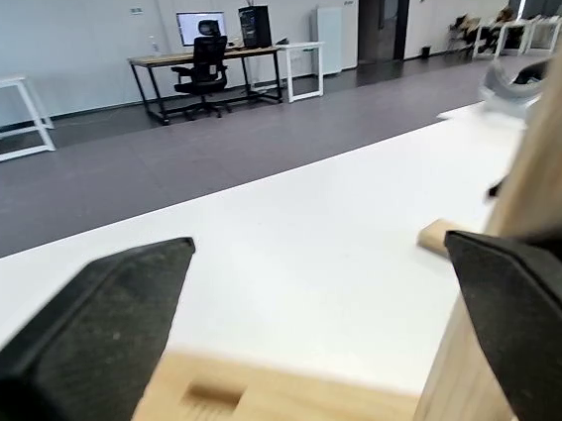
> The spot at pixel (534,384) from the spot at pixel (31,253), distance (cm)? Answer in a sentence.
The Euclidean distance from the spot at pixel (534,384) to the spot at pixel (31,253) measures 52.6 cm.
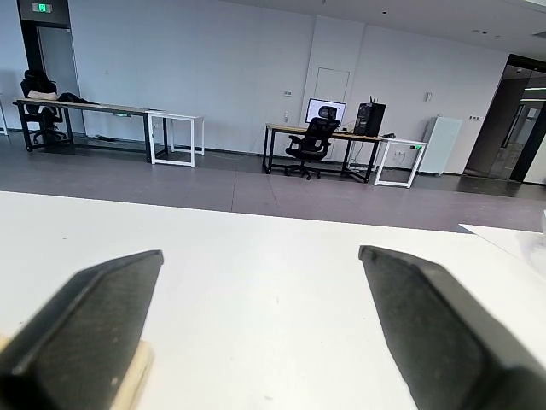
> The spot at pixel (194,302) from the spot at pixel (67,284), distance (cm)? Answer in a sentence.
The Euclidean distance from the spot at pixel (194,302) to the spot at pixel (67,284) measures 17.0 cm.
